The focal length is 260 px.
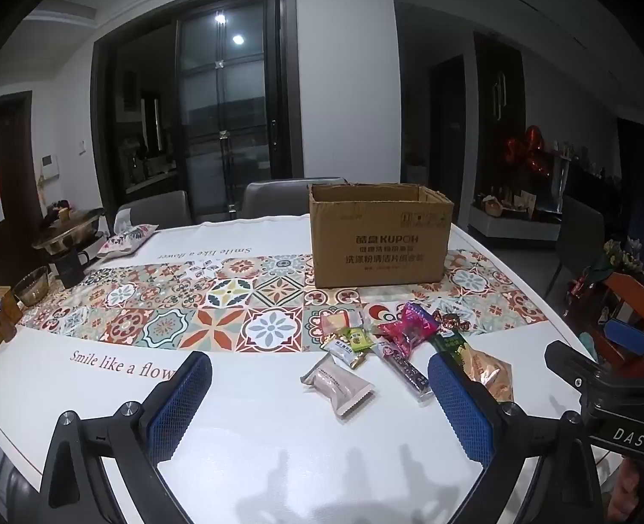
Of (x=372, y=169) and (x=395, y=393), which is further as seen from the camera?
(x=372, y=169)

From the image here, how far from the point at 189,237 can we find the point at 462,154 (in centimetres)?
283.9

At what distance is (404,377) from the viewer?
0.851 feet

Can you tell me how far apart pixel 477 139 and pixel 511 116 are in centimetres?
50.9

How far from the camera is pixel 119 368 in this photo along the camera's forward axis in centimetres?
27.1

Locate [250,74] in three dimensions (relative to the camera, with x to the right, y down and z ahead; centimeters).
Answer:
(-43.7, -117.8, 128.6)

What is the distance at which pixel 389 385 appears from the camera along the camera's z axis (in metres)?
0.27

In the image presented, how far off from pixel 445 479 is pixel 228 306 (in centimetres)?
38.7

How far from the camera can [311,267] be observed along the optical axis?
51.6cm

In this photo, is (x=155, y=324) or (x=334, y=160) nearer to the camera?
(x=155, y=324)

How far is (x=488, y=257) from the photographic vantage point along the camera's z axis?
53.7 cm

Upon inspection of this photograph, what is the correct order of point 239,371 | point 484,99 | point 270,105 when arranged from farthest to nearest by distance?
point 484,99
point 270,105
point 239,371

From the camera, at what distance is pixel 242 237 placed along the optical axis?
27.08 inches

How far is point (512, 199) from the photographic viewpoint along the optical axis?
2180 millimetres

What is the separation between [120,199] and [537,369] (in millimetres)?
2451

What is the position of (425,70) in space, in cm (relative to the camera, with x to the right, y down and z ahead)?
(145.2, -273.8, 277.0)

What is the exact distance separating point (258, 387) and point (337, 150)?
1432 mm

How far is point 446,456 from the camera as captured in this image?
0.18 m

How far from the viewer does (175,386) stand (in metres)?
0.07

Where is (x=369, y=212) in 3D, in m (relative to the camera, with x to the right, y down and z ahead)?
(0.070, -0.075, 0.382)

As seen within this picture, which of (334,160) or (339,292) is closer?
(339,292)

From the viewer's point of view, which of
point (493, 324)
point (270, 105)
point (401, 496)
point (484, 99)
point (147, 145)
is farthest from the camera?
point (147, 145)
